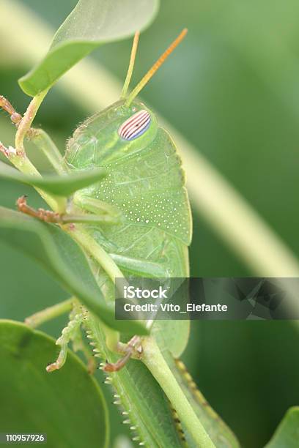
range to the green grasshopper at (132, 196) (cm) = 9.6
